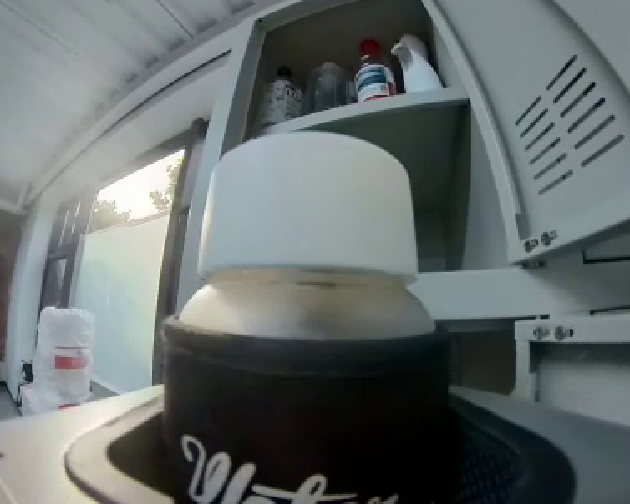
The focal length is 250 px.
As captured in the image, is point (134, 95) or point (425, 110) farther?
point (134, 95)

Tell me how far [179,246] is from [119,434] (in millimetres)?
1407

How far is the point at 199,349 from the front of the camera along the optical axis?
7.0 centimetres

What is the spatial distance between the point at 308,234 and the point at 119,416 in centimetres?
10.1

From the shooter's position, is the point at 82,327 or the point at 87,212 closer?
the point at 82,327

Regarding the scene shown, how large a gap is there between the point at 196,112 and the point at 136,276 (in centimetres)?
115.2

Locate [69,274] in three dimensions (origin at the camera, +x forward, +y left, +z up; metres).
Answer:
(1.831, 2.386, -0.192)

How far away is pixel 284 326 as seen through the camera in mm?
75

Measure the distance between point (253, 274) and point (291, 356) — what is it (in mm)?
31

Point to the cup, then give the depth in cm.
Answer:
[309,428], 6.0 cm

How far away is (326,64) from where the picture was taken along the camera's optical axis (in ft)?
1.226

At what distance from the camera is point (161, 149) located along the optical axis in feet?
5.474

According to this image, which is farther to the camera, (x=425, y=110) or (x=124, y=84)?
(x=124, y=84)

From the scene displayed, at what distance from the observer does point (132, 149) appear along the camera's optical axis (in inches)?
66.85

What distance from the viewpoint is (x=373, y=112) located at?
264mm

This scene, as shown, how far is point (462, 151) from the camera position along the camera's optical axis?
0.978ft

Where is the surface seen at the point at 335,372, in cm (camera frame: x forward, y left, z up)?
(6.3, -0.6, -3.2)

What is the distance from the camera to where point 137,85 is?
1.272 metres
